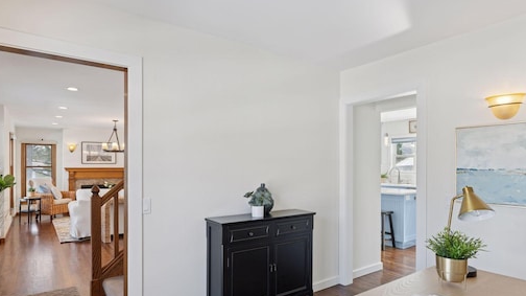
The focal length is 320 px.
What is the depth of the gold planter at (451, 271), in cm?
167.1
